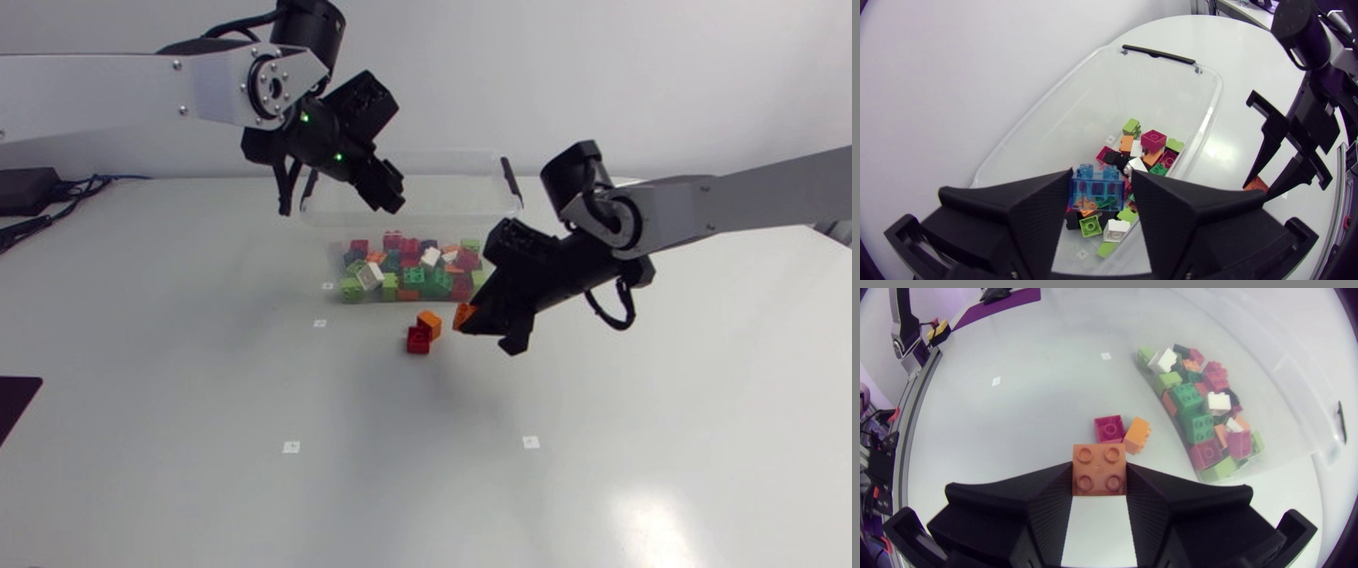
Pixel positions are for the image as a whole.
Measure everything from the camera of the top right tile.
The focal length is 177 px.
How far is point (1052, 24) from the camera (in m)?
0.440
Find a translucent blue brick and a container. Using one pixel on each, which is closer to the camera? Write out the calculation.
Translucent blue brick: at (1095, 187), depth: about 9.4 cm
Container: at (1055, 116), depth: about 23.7 cm
Depths: 9.4 < 23.7
Answer: translucent blue brick
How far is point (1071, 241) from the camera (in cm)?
26.3
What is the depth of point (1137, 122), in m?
0.331
